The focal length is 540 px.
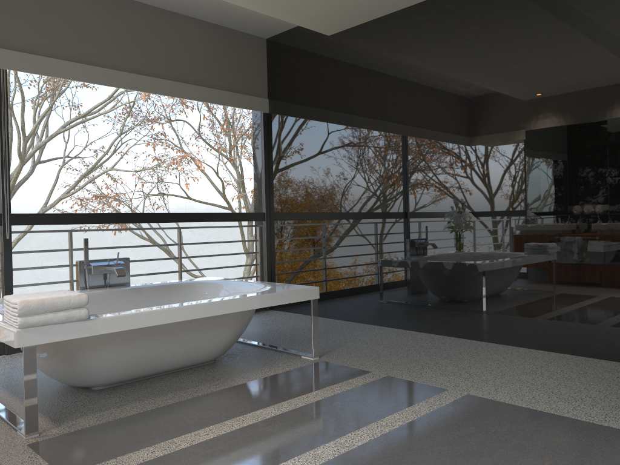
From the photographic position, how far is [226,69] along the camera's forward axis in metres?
5.55

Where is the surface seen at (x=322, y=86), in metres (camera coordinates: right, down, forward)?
(0.12, -1.39, 5.34)

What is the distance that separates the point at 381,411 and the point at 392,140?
268 cm

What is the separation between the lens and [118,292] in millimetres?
3953

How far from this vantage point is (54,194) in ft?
19.1

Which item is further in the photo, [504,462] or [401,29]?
[401,29]

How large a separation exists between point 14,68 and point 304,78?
2632mm

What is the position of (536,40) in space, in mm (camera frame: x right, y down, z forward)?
(1611, -1331, 3825)

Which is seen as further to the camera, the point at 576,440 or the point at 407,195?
the point at 407,195

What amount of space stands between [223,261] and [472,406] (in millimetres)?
5099

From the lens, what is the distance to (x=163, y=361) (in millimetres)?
3297

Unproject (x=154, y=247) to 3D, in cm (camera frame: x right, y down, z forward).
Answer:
(-189, 25, 653)

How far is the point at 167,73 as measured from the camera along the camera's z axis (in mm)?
5066

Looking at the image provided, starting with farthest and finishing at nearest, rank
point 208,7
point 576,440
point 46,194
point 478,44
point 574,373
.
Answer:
point 46,194, point 208,7, point 478,44, point 574,373, point 576,440

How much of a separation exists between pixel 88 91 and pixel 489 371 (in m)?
5.40

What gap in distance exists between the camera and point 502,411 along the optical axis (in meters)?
2.65

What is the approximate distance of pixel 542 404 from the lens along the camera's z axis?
2733mm

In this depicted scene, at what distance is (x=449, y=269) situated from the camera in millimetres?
4362

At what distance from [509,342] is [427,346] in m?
0.61

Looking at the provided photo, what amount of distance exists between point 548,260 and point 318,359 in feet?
5.80

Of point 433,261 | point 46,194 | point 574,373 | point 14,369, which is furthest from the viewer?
point 46,194

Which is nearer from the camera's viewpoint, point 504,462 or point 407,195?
point 504,462

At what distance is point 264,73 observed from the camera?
5.90m
